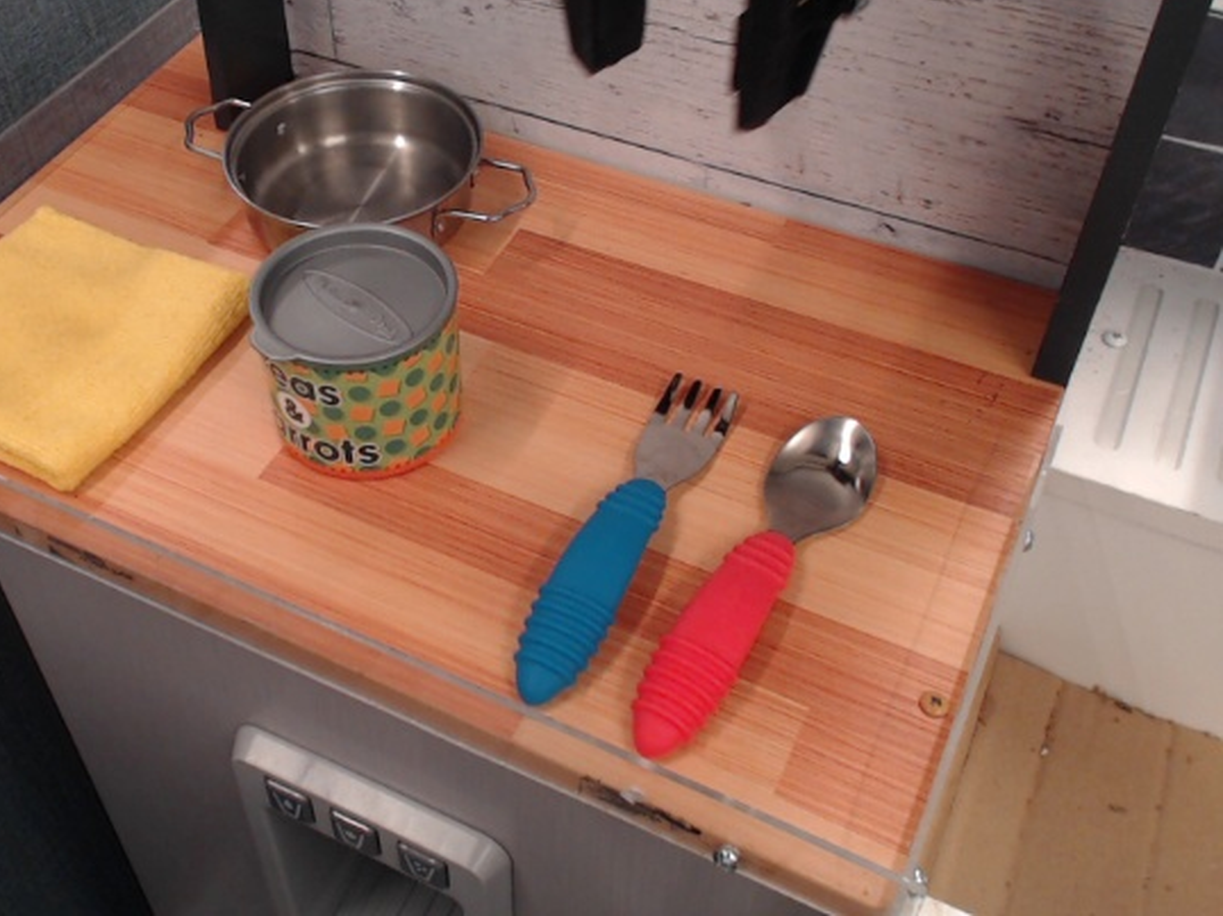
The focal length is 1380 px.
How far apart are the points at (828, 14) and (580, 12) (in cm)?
7.2
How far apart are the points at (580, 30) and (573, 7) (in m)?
0.007
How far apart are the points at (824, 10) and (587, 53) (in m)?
0.078
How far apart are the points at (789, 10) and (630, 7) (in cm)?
7.2
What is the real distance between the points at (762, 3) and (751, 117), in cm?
3.6
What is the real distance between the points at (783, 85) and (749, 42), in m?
0.015
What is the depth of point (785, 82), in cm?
37.5
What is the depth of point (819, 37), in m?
0.384
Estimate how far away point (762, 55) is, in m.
0.370
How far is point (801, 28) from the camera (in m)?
0.363
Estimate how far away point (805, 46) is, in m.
0.388
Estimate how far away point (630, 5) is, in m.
0.416
